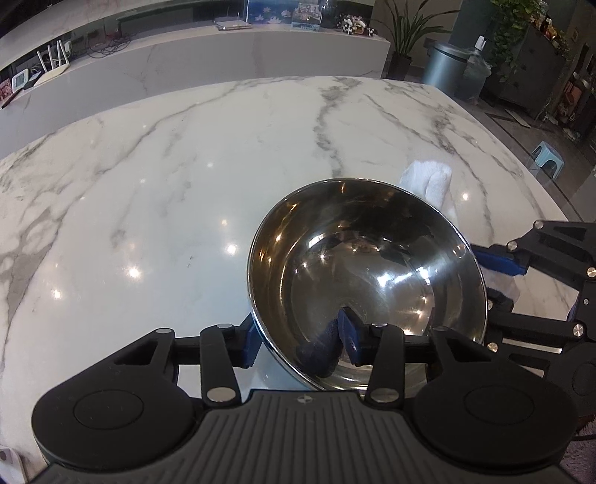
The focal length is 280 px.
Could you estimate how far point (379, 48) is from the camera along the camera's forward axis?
1225 millimetres

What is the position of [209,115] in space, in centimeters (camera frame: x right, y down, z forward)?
(-12.1, -17.1, 31.6)

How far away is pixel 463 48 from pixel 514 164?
194.9 centimetres

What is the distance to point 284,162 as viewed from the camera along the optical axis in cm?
27.6

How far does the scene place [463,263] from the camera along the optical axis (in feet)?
0.49

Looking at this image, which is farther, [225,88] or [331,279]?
[225,88]

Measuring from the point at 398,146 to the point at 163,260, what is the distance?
0.30m

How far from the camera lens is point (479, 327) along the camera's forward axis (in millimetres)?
120

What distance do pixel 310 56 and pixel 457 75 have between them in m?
0.95

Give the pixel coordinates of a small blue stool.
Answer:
[547,155]

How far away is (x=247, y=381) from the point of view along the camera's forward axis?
6.22 inches

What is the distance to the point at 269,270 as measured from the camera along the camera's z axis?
14.8 cm

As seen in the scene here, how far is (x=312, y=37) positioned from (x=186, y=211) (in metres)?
1.34

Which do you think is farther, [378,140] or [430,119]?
[430,119]

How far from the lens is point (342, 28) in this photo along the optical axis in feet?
3.83

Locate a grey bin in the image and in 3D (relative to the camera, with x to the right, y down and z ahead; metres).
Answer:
(445, 67), at (0.874, -1.113, 1.281)

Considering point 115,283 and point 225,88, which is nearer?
point 115,283

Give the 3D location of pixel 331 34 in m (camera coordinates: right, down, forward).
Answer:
(0.141, -1.080, 1.096)

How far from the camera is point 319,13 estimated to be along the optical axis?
41.93 inches
